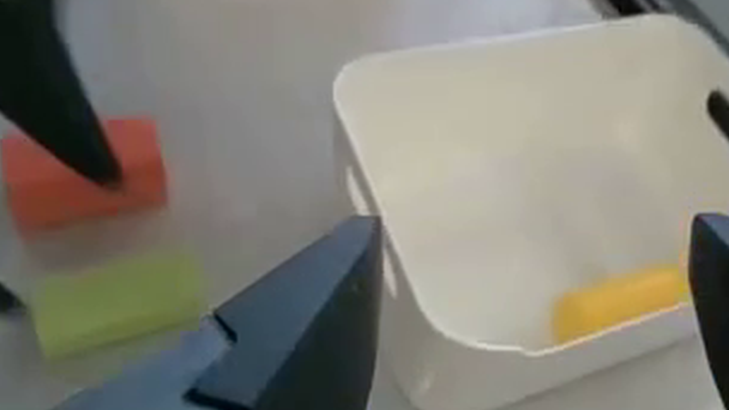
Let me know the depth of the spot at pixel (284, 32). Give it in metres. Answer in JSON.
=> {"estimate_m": 0.445}
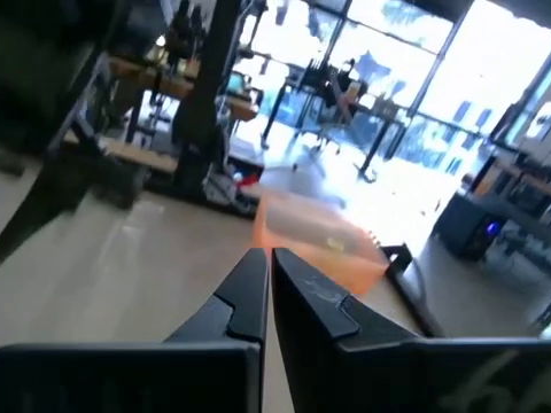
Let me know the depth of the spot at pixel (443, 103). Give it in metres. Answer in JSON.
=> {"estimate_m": 4.485}
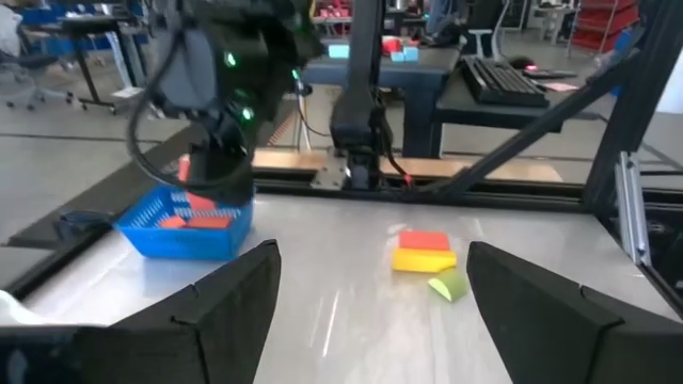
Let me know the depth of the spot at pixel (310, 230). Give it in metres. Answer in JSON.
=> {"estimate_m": 0.522}
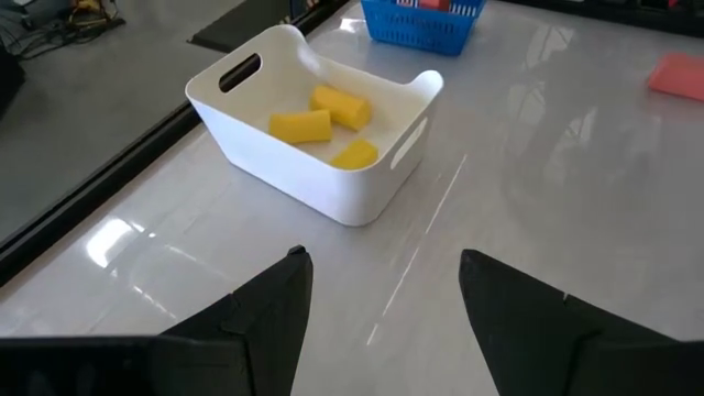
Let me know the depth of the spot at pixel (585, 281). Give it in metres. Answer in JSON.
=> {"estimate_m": 0.278}
